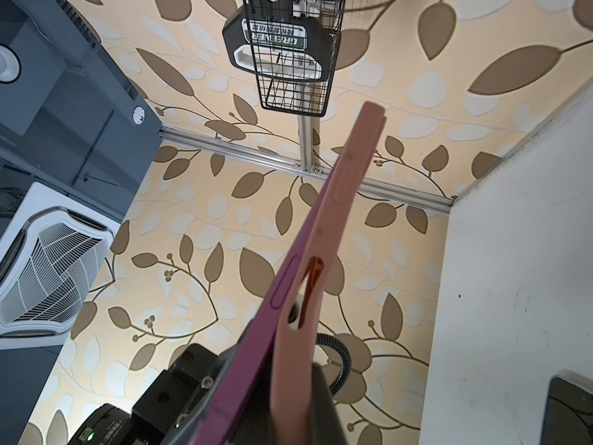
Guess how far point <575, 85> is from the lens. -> About 427 millimetres.
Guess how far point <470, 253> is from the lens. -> About 608 millimetres.
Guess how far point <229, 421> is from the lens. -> About 72 millimetres.
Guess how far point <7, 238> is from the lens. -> About 1664 millimetres.
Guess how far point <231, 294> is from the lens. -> About 813 millimetres.
